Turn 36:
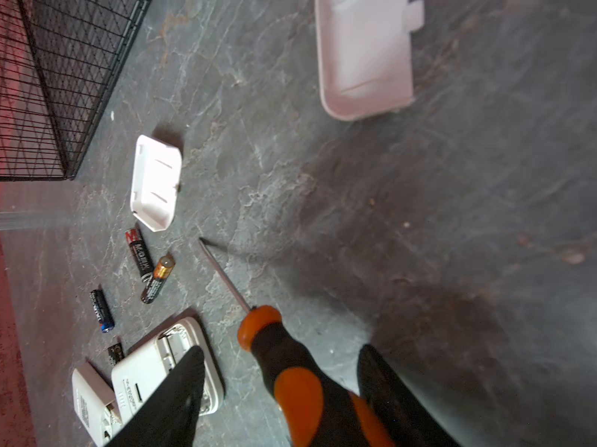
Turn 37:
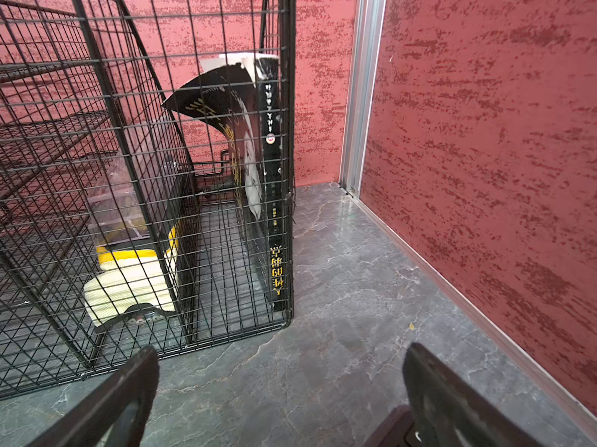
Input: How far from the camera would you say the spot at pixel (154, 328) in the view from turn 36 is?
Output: ~0.194 m
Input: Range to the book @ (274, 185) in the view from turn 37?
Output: ~0.183 m
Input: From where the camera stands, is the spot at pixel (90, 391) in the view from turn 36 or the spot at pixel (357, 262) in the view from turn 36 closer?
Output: The spot at pixel (357, 262) in the view from turn 36
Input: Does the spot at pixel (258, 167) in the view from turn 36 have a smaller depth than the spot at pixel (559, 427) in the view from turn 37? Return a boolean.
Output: True
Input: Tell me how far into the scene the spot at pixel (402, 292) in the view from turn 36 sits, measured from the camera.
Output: ~0.096 m
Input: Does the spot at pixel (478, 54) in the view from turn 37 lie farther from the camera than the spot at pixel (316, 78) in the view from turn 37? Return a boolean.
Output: False
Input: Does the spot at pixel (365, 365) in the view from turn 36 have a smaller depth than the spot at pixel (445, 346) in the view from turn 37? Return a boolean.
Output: True
